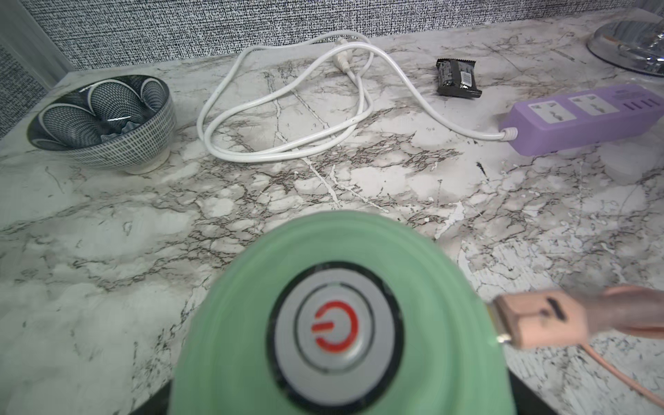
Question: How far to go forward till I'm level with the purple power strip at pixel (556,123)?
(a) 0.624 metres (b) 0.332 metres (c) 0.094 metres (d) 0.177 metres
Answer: (d) 0.177 metres

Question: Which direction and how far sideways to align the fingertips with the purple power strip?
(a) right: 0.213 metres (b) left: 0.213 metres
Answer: (a) right: 0.213 metres

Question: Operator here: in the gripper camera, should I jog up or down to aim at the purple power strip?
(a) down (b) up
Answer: (b) up

